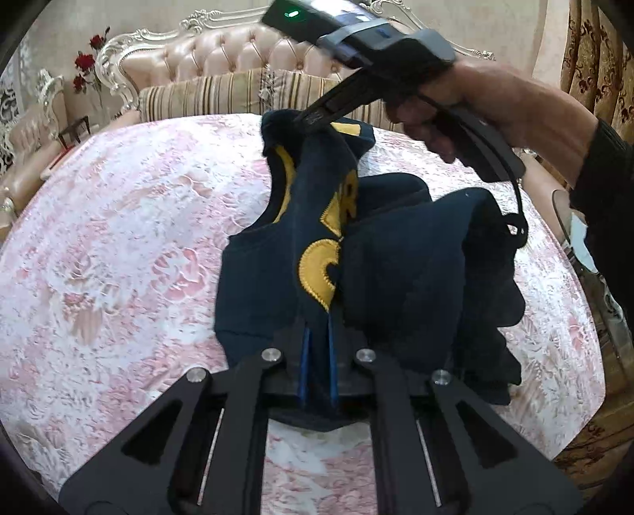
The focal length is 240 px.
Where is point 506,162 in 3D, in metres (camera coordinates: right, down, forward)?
(0.127, -0.059, 0.123)

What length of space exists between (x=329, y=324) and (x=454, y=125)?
0.478 ft

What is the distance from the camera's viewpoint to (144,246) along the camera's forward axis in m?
0.236

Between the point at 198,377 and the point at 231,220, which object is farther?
the point at 231,220

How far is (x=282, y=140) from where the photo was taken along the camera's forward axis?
0.749 ft

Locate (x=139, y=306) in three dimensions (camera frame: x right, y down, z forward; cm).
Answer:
(-18.3, 5.9, 19.2)

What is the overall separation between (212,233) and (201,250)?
0.085 feet

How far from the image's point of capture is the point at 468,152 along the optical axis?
14.0 centimetres

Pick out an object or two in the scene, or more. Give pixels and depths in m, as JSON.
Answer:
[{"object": "pink-and-white floral bedspread", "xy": [119, 246], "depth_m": 0.230}]

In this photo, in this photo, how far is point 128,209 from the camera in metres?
0.271

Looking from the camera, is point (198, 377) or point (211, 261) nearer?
point (198, 377)

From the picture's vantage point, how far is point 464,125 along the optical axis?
121 mm

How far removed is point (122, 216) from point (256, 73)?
0.666m

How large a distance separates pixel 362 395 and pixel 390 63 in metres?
0.149

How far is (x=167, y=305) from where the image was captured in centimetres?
19.9

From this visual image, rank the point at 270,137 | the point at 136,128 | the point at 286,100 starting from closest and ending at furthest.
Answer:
the point at 270,137, the point at 136,128, the point at 286,100

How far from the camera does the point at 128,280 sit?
0.206 m

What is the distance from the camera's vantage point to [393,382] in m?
0.065
